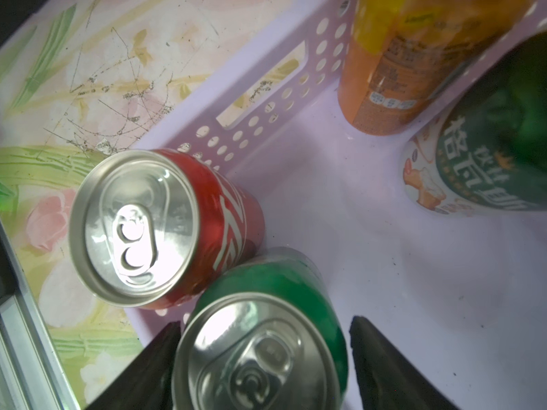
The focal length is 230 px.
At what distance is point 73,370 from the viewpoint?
8.19 inches

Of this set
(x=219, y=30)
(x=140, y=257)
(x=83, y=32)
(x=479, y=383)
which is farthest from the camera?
(x=83, y=32)

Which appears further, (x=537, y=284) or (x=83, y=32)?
(x=83, y=32)

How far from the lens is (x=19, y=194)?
232mm

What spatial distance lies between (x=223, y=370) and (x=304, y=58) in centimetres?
16.0

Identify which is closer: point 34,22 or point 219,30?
point 219,30

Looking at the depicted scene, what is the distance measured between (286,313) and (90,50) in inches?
12.48

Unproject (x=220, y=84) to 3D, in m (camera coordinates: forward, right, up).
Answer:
(0.122, -0.029, 0.060)

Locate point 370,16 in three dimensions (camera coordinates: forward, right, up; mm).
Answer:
(100, 42, 77)

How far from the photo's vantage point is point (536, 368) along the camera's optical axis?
0.531ft

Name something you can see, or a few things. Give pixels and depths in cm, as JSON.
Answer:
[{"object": "bright green can", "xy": [260, 355], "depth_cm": 7.6}, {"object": "red can", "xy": [138, 227], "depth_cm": 8.5}]

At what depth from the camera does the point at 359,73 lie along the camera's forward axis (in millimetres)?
131

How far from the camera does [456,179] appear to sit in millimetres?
116

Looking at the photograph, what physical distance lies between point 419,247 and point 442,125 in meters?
0.091

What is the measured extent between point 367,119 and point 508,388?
0.195 m

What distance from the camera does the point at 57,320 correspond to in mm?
214

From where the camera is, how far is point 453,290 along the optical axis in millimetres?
172

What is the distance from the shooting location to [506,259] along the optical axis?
0.169 metres
